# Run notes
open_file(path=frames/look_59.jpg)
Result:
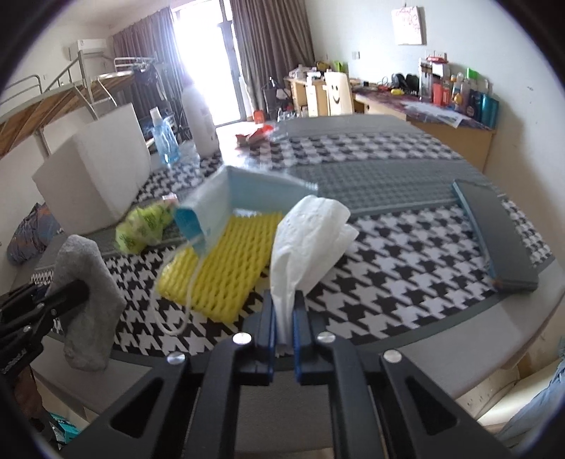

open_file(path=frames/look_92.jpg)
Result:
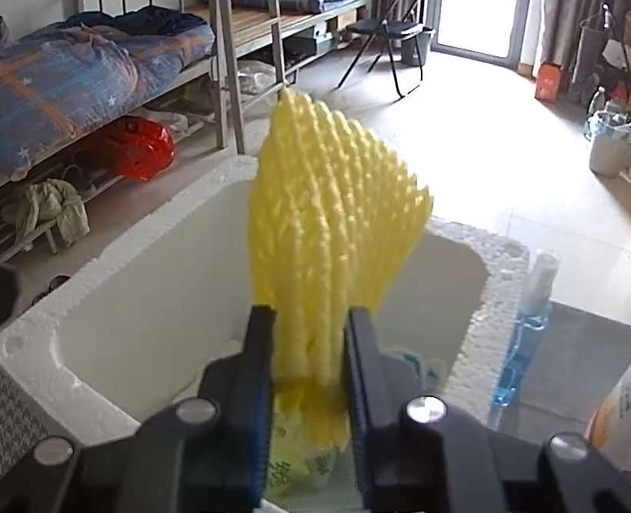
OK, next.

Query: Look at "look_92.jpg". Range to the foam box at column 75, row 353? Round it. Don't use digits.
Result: Eighteen centimetres
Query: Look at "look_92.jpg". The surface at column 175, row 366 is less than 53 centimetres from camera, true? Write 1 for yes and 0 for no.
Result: 1
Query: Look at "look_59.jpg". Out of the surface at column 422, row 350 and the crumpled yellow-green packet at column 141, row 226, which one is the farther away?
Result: The crumpled yellow-green packet at column 141, row 226
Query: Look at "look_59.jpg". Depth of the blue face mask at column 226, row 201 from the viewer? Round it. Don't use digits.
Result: Seventeen centimetres
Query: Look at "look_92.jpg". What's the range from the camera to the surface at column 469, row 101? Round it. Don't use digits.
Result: Two hundred sixty-nine centimetres
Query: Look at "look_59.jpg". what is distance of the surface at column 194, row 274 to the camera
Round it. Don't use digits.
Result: Thirteen centimetres
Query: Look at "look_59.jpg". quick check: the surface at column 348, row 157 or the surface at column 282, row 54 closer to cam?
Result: The surface at column 348, row 157
